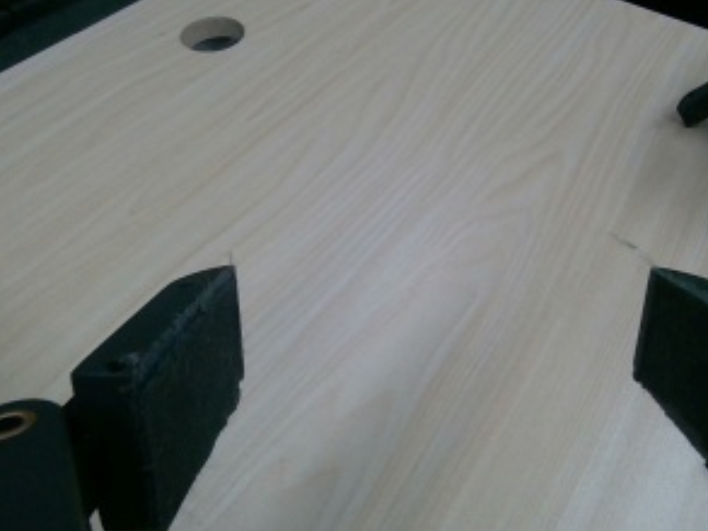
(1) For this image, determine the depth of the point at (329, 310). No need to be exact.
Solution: ~27 cm.
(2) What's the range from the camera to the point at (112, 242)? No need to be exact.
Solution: ~30 cm.
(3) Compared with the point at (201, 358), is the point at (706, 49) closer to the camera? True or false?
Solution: False.
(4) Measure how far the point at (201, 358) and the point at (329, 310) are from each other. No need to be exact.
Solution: ~19 cm.
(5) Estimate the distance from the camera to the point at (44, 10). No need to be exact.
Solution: ~168 cm.
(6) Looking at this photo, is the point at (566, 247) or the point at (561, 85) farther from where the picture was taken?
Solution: The point at (561, 85).
